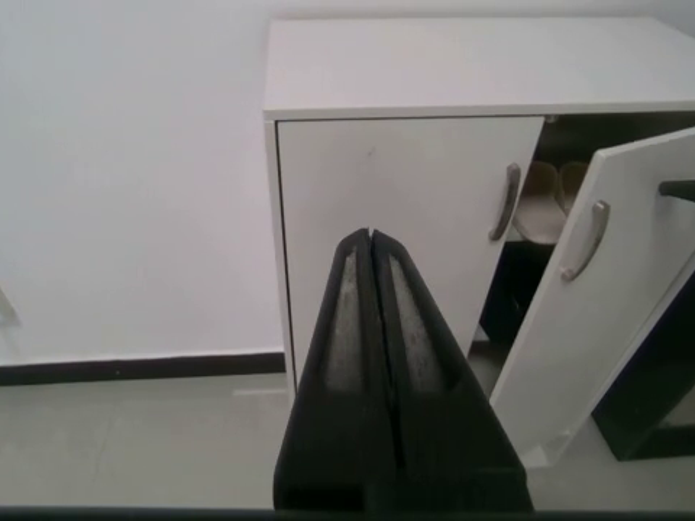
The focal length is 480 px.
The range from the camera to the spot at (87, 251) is 0.814 m.
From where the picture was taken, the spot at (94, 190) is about 0.736 m away.
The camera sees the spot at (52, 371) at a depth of 1.007 m.
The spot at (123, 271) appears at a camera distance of 0.852 m.
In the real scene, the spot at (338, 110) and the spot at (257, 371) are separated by 0.799 m, point to point.
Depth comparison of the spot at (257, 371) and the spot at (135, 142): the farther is the spot at (257, 371).
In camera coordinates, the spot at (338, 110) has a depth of 0.402 m.
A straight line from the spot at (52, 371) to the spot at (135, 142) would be 0.620 m long.
